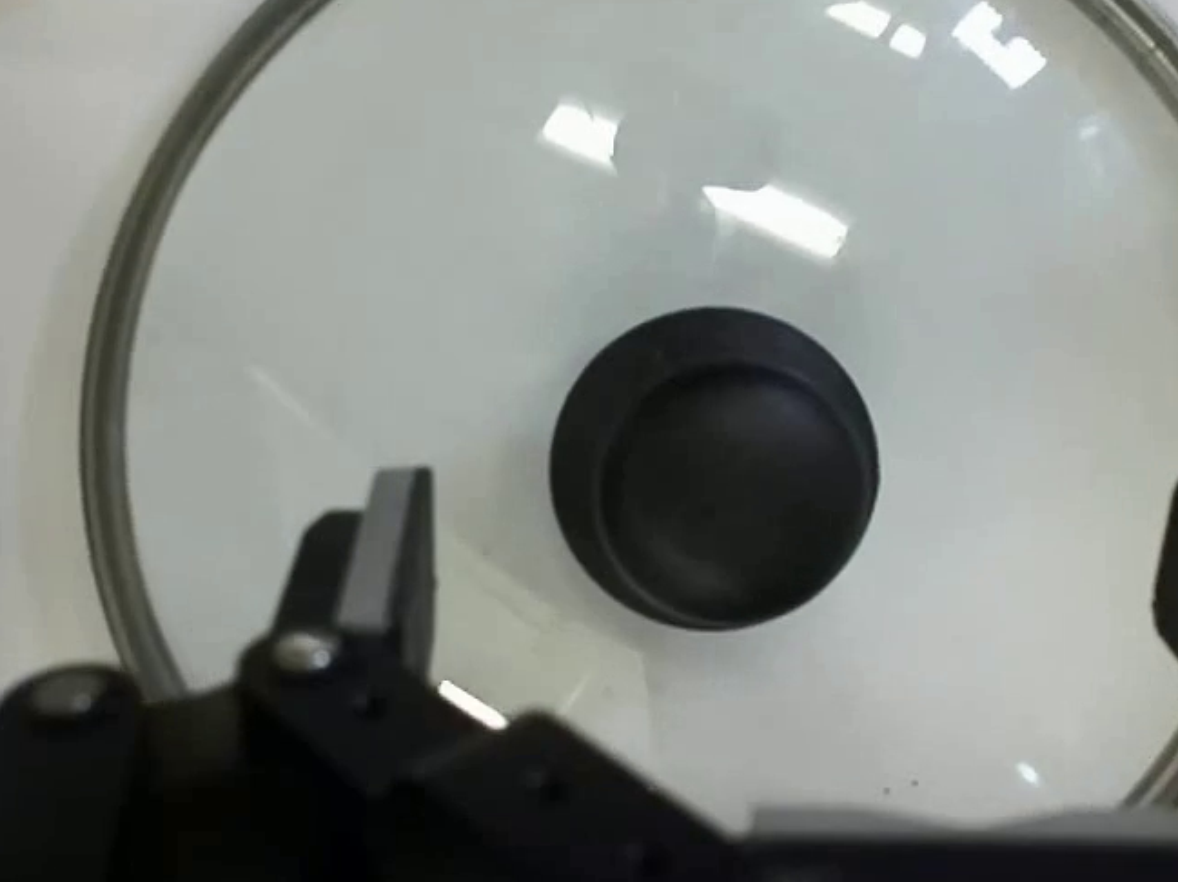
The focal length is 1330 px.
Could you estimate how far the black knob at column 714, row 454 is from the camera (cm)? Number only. 23.8
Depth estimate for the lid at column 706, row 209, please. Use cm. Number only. 28.1
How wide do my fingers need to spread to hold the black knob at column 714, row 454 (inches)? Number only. 2.4
